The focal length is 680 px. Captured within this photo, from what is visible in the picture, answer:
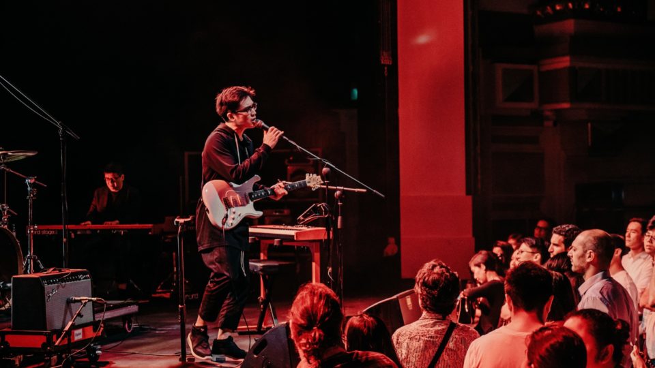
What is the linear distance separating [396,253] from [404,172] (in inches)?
45.1

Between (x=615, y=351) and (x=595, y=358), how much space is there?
0.07 metres

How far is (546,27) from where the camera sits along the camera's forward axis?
11.1m

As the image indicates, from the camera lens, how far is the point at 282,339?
2.69 meters

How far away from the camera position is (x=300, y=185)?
4.86 meters

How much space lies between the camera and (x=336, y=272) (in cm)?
898

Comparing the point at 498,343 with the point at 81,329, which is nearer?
the point at 498,343

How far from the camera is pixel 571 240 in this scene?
4.71m

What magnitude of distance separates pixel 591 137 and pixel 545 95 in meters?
1.12

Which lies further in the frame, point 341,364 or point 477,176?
point 477,176

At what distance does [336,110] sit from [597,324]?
8707 millimetres

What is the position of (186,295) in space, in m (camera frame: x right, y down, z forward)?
(-1.65, 1.30, 7.93)

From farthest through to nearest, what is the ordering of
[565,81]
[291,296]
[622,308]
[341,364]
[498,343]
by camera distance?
[565,81]
[291,296]
[622,308]
[498,343]
[341,364]

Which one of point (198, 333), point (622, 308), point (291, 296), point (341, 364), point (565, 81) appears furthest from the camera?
point (565, 81)

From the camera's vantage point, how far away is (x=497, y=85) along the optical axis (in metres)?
11.0

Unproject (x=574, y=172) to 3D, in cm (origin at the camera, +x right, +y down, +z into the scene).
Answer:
(423, -20, 1162)

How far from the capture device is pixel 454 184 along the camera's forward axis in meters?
9.27

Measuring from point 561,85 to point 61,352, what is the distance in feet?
28.9

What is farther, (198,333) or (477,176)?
(477,176)

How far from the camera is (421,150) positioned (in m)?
9.38

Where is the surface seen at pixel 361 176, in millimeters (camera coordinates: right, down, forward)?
(533, -113, 10719)

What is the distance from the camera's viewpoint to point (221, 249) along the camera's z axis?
4617mm

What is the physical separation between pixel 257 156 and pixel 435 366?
2.32 meters
